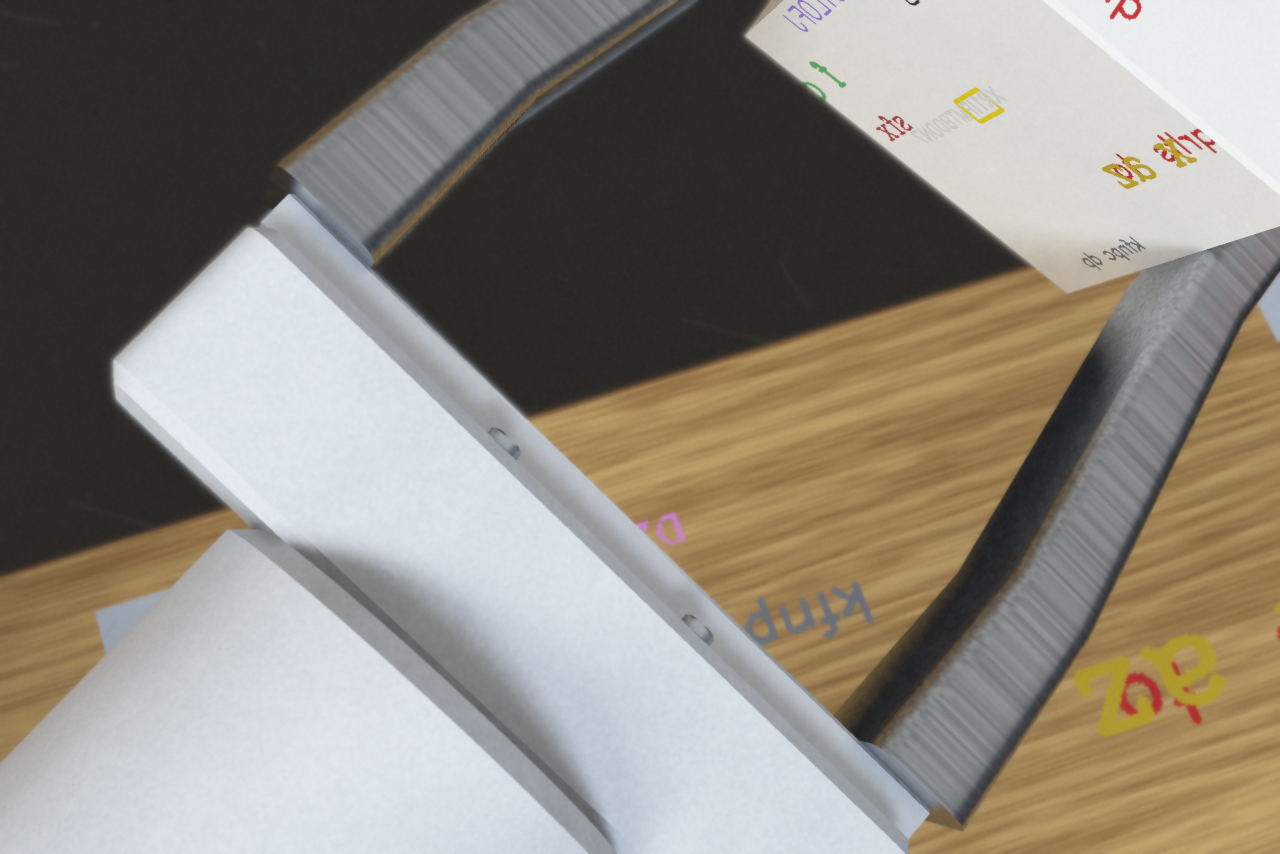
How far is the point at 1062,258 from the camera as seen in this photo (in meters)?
0.315

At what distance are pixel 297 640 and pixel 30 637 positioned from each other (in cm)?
28.7

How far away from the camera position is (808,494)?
515 millimetres

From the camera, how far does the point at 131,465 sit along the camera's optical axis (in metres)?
1.176

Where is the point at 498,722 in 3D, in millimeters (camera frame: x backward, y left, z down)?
(-249, 17, 36)

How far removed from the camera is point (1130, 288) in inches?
11.74

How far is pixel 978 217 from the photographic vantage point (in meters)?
0.321

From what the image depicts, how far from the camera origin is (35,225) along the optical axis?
48.87 inches

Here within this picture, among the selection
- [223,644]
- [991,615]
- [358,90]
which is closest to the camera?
[223,644]

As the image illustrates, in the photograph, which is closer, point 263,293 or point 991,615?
point 263,293

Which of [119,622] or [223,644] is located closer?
[223,644]

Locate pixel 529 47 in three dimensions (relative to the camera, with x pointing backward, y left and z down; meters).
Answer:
(-0.259, 0.014, -0.048)

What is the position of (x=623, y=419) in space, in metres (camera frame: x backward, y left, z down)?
(-0.523, 0.004, -0.002)

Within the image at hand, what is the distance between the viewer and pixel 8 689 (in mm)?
490

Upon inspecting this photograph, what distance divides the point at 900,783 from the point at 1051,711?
233 millimetres

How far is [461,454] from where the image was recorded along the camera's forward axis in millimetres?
250

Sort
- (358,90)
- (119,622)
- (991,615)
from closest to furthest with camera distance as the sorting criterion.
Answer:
(991,615), (119,622), (358,90)

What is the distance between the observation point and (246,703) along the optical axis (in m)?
0.230

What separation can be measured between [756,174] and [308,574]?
104.6 cm

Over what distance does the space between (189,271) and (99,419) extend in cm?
10.7

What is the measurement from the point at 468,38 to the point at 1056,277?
4.39 inches

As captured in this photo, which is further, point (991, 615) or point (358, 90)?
point (358, 90)

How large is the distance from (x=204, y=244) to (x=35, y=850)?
104.1 centimetres
